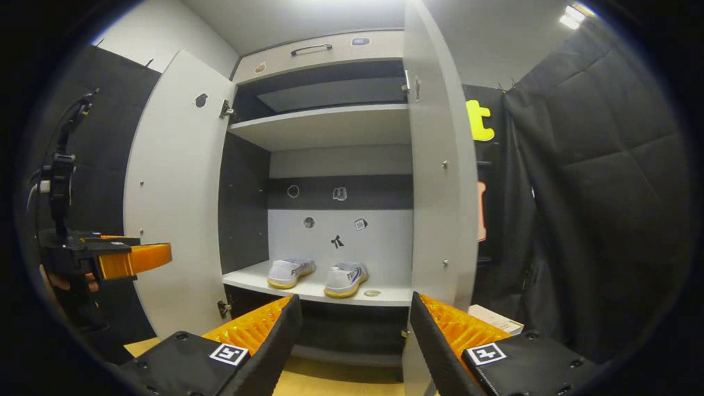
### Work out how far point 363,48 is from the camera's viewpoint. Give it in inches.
17.6

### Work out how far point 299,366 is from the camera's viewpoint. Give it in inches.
17.1

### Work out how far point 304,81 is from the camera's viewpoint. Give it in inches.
21.0

